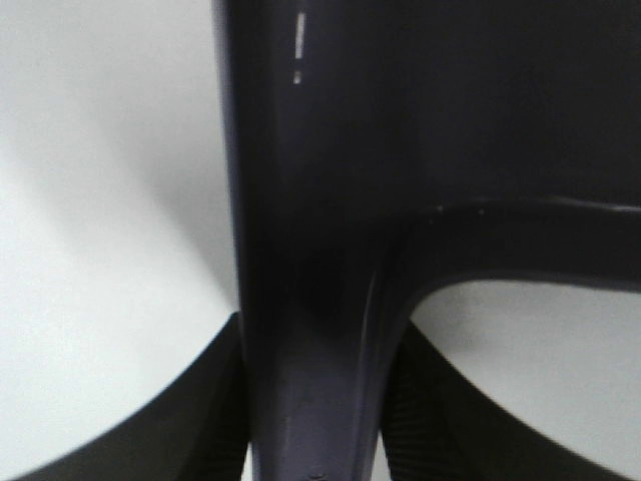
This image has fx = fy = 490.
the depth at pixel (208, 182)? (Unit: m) Roughly 0.111 meters from the viewpoint.
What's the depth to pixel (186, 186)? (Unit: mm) 110 millimeters from the camera.
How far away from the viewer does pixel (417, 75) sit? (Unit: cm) 11.3 centimeters or so.
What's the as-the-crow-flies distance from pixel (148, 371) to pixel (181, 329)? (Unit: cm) roughly 2.5 centimeters
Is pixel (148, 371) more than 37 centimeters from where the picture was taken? No.
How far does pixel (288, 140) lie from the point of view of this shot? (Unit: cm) Close to 12.0 centimeters.
